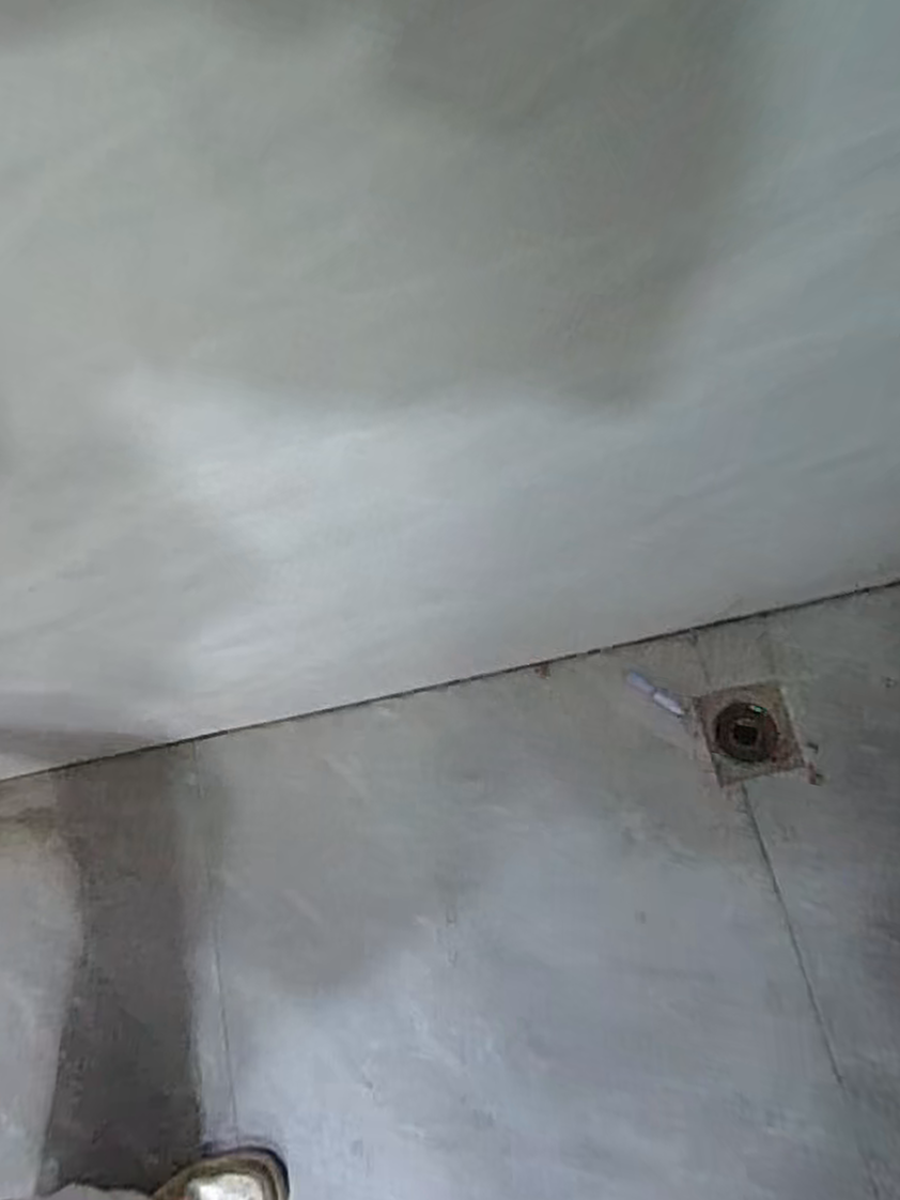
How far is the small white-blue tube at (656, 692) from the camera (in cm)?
97.7
